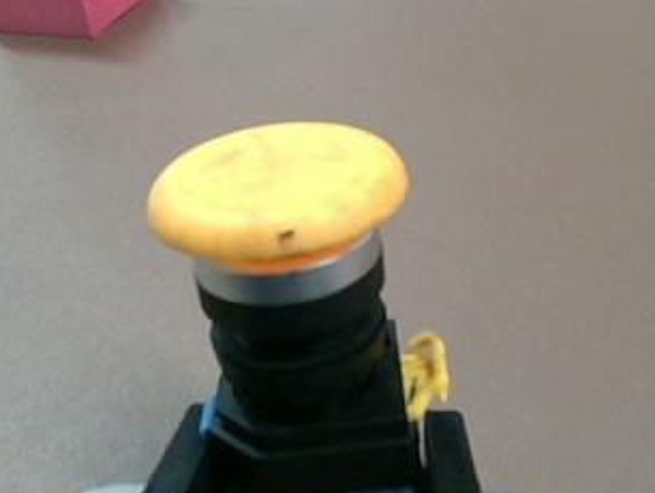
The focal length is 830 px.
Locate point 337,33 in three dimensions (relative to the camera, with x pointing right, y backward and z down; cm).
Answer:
(0.4, -34.7, -9.1)

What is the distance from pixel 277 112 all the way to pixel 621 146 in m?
0.121

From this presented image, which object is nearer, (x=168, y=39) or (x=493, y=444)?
(x=493, y=444)

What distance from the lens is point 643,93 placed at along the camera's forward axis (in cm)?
28.2

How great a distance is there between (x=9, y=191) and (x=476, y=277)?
0.160 metres

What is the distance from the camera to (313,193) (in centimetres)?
11.5

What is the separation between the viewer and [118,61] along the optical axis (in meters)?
0.350

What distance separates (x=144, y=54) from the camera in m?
0.353

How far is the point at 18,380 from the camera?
8.44 inches

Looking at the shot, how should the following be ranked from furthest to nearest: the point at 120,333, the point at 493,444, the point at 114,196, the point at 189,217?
the point at 114,196 > the point at 120,333 > the point at 493,444 > the point at 189,217

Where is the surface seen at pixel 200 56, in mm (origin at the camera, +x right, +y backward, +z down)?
(-53, -345, -79)

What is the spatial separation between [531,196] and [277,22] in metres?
0.166

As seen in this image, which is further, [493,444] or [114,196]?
[114,196]

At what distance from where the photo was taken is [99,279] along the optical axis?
0.241m

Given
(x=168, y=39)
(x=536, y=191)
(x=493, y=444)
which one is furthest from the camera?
(x=168, y=39)

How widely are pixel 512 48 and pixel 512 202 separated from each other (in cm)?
10.1

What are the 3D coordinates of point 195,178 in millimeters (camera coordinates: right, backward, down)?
(-19, -122, -10)

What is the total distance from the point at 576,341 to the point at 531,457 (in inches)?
1.40

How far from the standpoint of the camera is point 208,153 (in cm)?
12.8

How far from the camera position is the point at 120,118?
312 millimetres

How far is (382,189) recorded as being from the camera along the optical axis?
0.117 m

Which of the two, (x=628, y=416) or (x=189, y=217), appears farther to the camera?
(x=628, y=416)

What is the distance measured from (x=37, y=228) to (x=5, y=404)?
72mm
